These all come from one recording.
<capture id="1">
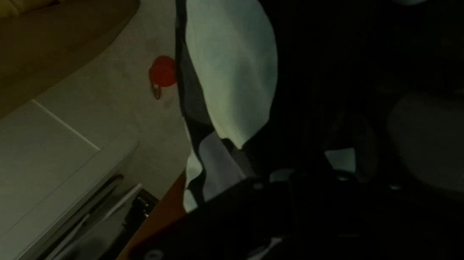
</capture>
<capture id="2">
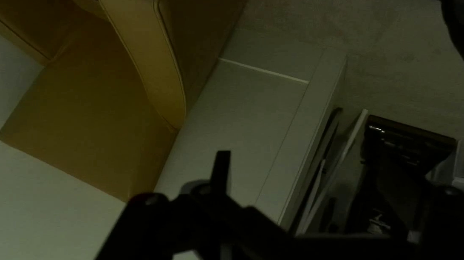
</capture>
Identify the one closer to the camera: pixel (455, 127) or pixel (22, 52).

Pixel (22, 52)

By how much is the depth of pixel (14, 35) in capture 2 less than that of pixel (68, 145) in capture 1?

0.50 meters

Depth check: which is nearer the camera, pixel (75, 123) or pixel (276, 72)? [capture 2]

Pixel (75, 123)

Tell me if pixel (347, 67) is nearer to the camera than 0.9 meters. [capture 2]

No

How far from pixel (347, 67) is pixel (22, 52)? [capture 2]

1.25 meters

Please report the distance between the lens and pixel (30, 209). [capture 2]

1.12 meters

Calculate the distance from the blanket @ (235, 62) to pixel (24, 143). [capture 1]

1.50 meters

